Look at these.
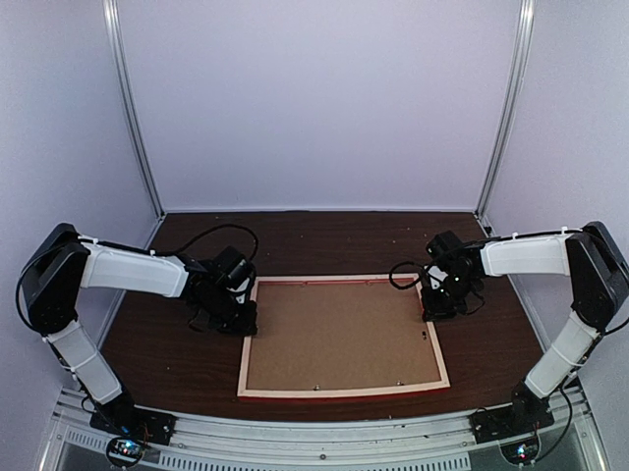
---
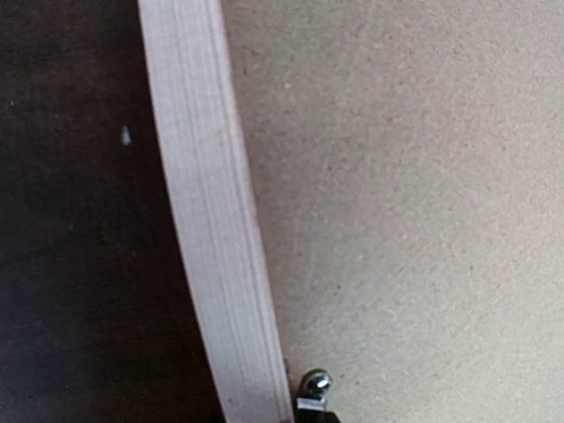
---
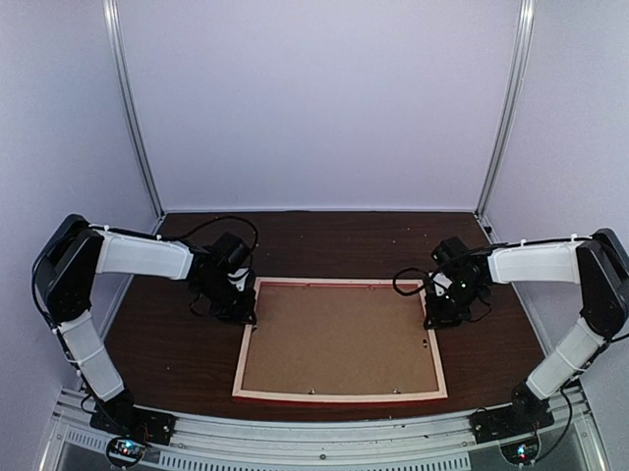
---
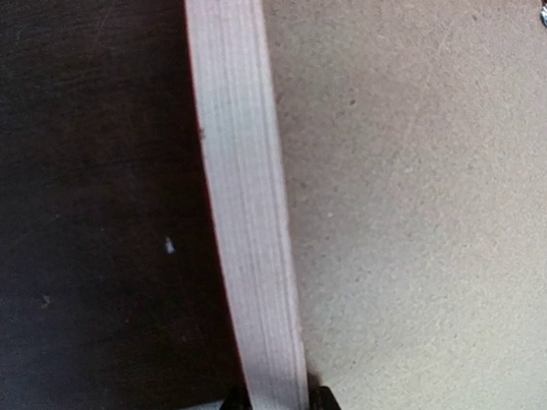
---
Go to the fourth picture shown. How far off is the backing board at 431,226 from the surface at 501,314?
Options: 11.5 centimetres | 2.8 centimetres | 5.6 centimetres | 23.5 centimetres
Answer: 5.6 centimetres
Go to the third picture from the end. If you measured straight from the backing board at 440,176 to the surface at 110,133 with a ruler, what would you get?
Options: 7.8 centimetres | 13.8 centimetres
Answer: 7.8 centimetres
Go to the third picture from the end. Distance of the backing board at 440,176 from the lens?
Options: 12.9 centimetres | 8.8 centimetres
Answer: 8.8 centimetres
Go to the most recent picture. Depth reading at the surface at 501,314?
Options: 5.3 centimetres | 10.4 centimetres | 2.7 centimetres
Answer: 10.4 centimetres
